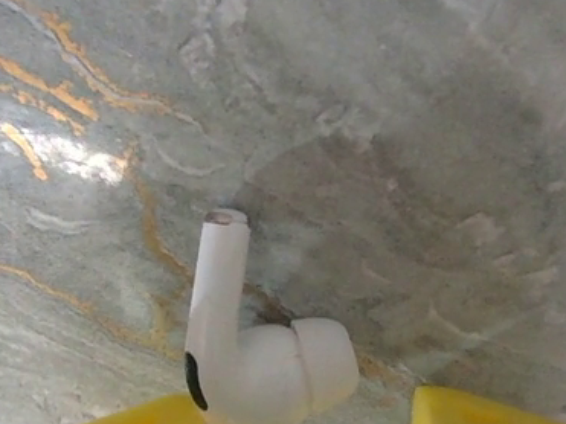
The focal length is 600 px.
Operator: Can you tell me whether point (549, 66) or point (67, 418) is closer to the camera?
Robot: point (549, 66)
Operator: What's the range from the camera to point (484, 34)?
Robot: 6.7 centimeters
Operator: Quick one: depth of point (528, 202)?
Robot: 7.6 centimeters
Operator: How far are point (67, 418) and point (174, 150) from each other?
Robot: 5.5 centimeters
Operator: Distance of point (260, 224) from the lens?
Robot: 8.1 centimeters
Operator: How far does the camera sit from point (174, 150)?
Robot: 7.7 centimeters
